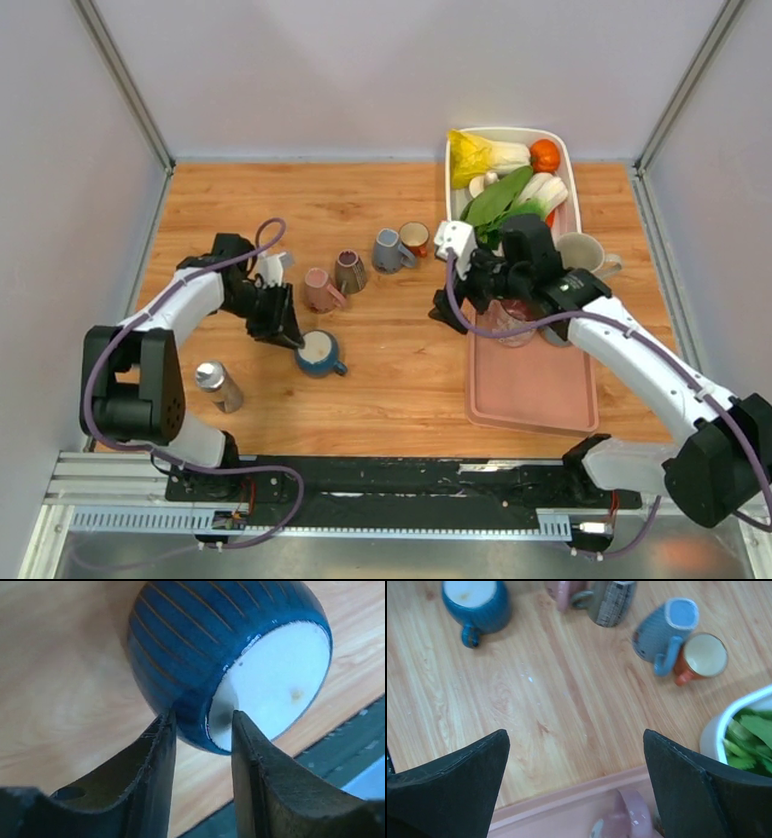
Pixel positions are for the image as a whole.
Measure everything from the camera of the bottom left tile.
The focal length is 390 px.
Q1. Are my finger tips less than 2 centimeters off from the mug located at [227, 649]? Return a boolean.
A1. false

